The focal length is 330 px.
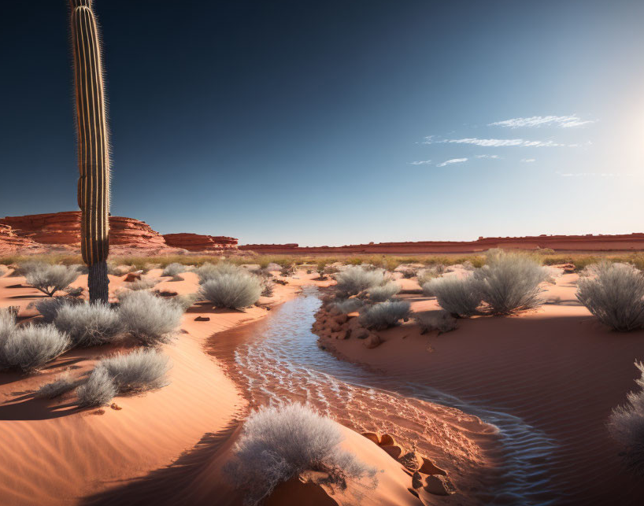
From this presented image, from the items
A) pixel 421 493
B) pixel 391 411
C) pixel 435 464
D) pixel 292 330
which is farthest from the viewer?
pixel 292 330

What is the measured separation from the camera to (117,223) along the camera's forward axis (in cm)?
6221

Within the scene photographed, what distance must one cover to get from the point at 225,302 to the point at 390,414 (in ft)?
30.2

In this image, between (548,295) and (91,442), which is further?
(548,295)

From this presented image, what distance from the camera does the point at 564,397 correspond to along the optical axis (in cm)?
488

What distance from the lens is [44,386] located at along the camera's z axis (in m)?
4.21

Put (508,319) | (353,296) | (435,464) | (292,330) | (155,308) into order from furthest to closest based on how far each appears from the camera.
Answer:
(353,296)
(292,330)
(508,319)
(155,308)
(435,464)

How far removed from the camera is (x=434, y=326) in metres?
8.07

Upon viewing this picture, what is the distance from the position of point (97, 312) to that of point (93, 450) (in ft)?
11.0

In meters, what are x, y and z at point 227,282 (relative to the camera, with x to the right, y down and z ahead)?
(-3.71, 1.17, 13.01)

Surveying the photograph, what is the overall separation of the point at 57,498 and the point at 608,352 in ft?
24.7

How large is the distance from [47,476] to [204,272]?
55.8 ft

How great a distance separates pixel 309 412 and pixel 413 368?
15.6 feet

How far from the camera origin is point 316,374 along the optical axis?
6.73m

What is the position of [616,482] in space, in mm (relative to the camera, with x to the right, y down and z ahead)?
(2613, 2048, 2888)

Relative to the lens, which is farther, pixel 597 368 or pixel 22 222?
pixel 22 222

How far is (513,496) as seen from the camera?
3.06 metres

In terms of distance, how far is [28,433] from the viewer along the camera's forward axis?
3.46 m

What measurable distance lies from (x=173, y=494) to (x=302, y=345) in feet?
19.7

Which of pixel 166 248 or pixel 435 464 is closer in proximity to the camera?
pixel 435 464

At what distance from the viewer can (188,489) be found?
2.89m

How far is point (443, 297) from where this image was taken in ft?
29.2

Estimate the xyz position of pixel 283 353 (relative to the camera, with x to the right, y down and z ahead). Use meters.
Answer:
(-0.96, 2.49, 8.08)
